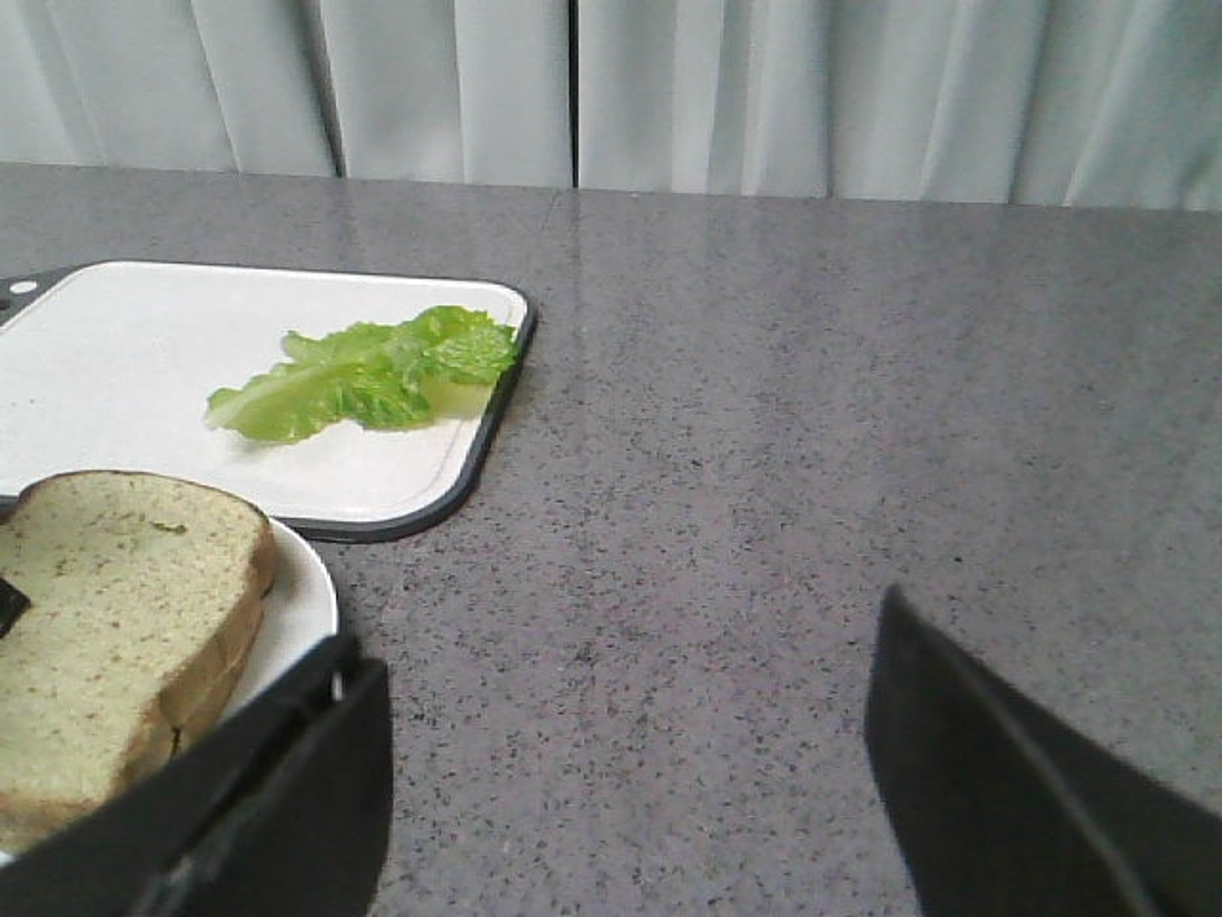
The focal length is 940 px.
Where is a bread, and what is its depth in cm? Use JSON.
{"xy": [142, 572], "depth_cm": 34.3}
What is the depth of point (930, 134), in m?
0.711
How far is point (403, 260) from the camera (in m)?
0.651
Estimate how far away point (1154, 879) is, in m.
0.063
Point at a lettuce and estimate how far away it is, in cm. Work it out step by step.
Pixel: (384, 377)
Edge pixels: (208, 406), (516, 350)
Apparent span = √((516 − 208)² + (406 − 350)²) = 313 px
Real span ≈ 15.2 cm
Distance from the camera = focal length × real span / apparent span = 940 × 15.2 / 313 = 45.6 cm
